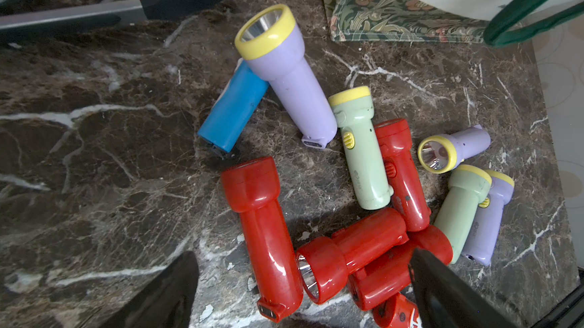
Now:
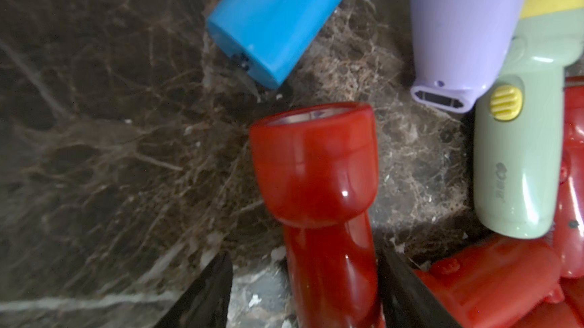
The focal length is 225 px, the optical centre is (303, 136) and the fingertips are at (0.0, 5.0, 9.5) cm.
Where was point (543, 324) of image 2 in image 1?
[403, 259]
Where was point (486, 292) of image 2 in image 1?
[358, 242]
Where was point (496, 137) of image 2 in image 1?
[350, 157]
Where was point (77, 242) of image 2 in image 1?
[139, 239]
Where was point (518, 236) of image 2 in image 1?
[374, 208]
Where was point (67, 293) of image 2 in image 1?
[135, 266]
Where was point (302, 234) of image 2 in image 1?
[245, 215]
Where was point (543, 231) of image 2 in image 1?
[386, 203]
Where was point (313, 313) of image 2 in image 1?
[255, 258]
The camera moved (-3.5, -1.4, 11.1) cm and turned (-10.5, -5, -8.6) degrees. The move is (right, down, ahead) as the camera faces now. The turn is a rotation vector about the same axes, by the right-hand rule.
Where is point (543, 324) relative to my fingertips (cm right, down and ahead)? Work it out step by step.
Match in image 1: (403, 259)
Lens distortion: small
With the camera's turn undone = (403, 259) rotated by (10.5, 5, 8.6) degrees = (402, 227)
Disparity in x = 402 - 543 = -141 px
Pixels from centre = 402 - 303 = 99 px
Depth = (focal length * move right - pixels from centre * move ahead) / disparity = (225 * (-3.5) - 99 * 11.1) / (-141) = (-787.5 - 1098.9) / (-141) = -1886.4 / (-141) = 13.4 cm
Right of the camera ~ 14.4 cm
Down from the camera ~ 10.5 cm
Offset = (right, down, depth) - fingertips = (14.4, 10.5, 13.4) - (0.0, 5.0, 9.5) = (14.4, 5.5, 3.9) cm
Between the fingers? no
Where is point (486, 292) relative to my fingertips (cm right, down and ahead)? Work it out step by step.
Match in image 1: (358, 242)
Lens distortion: small
With the camera's turn undone = (358, 242) rotated by (10.5, 5, 8.6) degrees = (362, 205)
Disparity in x = 362 - 486 = -124 px
Pixels from centre = 362 - 303 = 59 px
Depth = (focal length * move right - pixels from centre * move ahead) / disparity = (225 * (-3.5) - 59 * 11.1) / (-124) = (-787.5 - 654.9) / (-124) = -1442.4 / (-124) = 11.6 cm
Right of the camera ~ 9.4 cm
Down from the camera ~ 7.6 cm
Offset = (right, down, depth) - fingertips = (9.4, 7.6, 11.6) - (0.0, 5.0, 9.5) = (9.4, 2.6, 2.1) cm
Between the fingers? no
